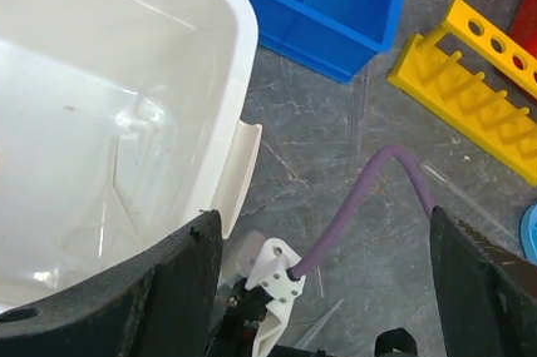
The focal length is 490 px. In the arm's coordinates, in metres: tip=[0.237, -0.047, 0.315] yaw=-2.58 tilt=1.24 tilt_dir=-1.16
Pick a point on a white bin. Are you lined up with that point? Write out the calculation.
White bin: pixel (88, 49)
Going straight down, the gripper lands at: (184, 291)
Offset right in the image ≈ -0.100 m
Offset up in the image ≈ 0.186 m
Image right, in the arm's axes = (cos(yaw), sin(yaw)) = (cos(-2.58), sin(-2.58)) = (-0.846, -0.533)
Image up, in the arm's axes = (-sin(yaw), cos(yaw)) = (0.533, -0.846)
Move = offset right * image right + offset up * image up = -0.100 * (-0.846, -0.533) + 0.186 * (0.533, -0.846) = (0.184, -0.104) m
New position = tip + move = (0.237, -0.047) + (0.184, -0.104) = (0.421, -0.151) m
Distance to move = sqrt(0.184^2 + (-0.104)^2) = 0.211 m
Lined up (within 0.02 m)? 0.211 >= 0.02, so no
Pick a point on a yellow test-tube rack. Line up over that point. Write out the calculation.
Yellow test-tube rack: pixel (430, 74)
Going straight down, the gripper lands at: (184, 291)
Offset right in the image ≈ 0.245 m
Offset up in the image ≈ 0.241 m
Image right, in the arm's axes = (cos(yaw), sin(yaw)) = (cos(-2.58), sin(-2.58)) = (-0.846, -0.533)
Image up, in the arm's axes = (-sin(yaw), cos(yaw)) = (0.533, -0.846)
Move = offset right * image right + offset up * image up = 0.245 * (-0.846, -0.533) + 0.241 * (0.533, -0.846) = (-0.079, -0.334) m
New position = tip + move = (0.237, -0.047) + (-0.079, -0.334) = (0.158, -0.381) m
Distance to move = sqrt((-0.079)^2 + (-0.334)^2) = 0.343 m
Lined up already (within 0.02 m)? 0.343 >= 0.02, so no
